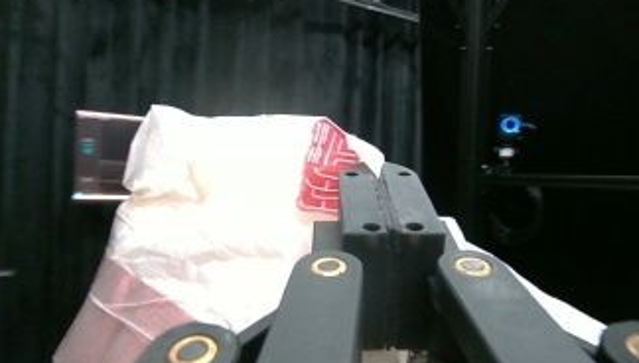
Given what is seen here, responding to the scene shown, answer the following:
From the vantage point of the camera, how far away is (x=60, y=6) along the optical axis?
182.9 cm

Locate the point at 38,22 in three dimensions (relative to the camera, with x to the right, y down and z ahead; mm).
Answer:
(-1170, -662, 1796)

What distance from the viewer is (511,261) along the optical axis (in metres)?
1.545

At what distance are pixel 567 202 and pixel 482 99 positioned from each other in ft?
1.554

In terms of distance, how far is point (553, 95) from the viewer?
4.537 feet

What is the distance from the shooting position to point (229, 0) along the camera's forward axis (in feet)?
7.021

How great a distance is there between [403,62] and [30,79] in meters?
1.941

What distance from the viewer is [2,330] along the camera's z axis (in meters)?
1.755

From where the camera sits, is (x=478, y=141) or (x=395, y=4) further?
(x=395, y=4)

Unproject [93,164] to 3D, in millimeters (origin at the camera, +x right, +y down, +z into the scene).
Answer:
(-872, -65, 1673)

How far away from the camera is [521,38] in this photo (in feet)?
4.896

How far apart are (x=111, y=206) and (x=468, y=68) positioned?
1.609 metres

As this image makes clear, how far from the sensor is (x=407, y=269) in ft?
0.269

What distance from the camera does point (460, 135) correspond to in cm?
163.5

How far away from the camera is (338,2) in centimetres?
240.7

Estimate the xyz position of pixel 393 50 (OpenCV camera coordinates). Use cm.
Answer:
(45.5, -80.5, 260.7)

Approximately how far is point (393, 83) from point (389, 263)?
8.671 ft

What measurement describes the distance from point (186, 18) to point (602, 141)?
1809mm

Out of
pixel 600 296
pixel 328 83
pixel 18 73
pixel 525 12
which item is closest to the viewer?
pixel 600 296

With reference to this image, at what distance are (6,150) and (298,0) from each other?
1.535 m

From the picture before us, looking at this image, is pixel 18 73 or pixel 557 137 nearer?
pixel 557 137

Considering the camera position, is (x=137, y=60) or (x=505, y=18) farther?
(x=137, y=60)

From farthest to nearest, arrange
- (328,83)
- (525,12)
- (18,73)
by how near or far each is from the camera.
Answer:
1. (328,83)
2. (18,73)
3. (525,12)
